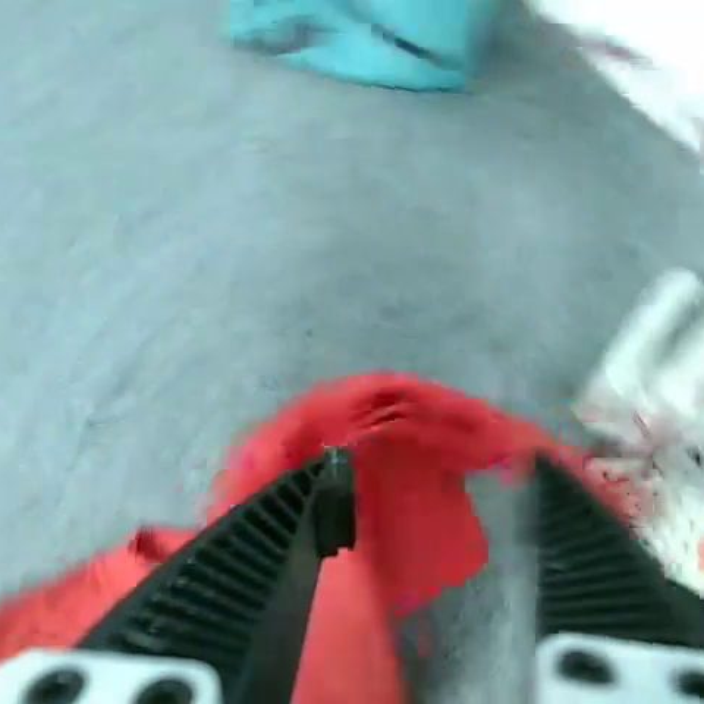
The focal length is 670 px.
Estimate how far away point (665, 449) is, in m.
0.308
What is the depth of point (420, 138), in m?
0.373
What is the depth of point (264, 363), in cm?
34.2
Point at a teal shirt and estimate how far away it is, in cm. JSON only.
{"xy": [365, 37], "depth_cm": 37.9}
